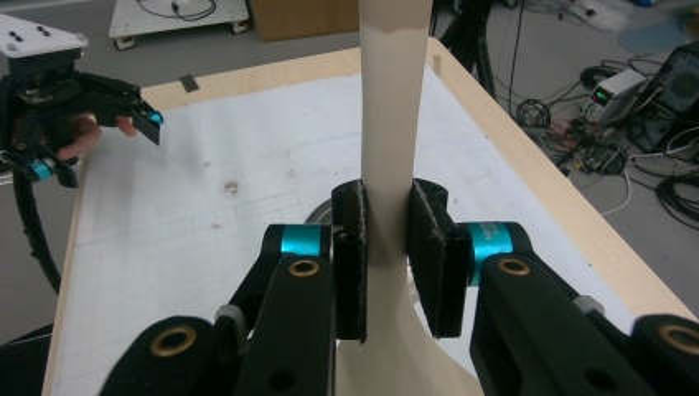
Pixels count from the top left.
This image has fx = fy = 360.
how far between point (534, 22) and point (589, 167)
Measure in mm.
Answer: 1178mm
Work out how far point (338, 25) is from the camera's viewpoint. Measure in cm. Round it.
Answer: 184cm
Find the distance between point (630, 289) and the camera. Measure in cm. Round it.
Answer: 36cm
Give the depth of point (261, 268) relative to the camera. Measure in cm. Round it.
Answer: 8cm
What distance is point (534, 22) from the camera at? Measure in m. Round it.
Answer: 2.06m
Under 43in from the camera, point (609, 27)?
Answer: no
